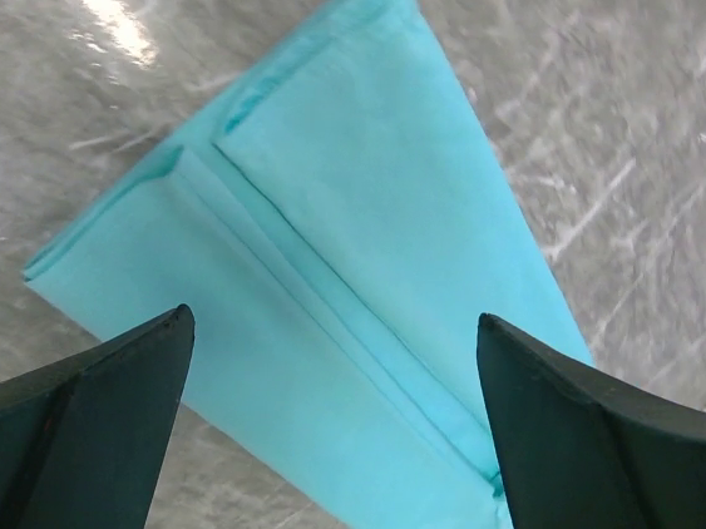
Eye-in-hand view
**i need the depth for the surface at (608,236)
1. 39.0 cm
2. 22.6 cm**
1

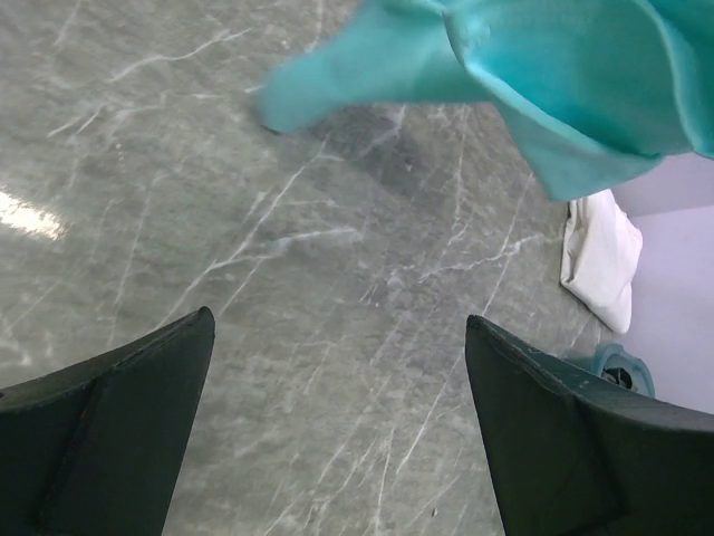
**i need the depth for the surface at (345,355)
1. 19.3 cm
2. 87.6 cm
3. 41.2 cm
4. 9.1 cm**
3

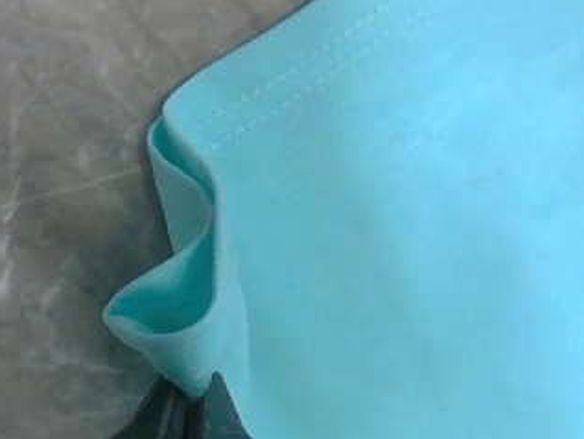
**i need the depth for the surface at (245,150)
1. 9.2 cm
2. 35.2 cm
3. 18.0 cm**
3

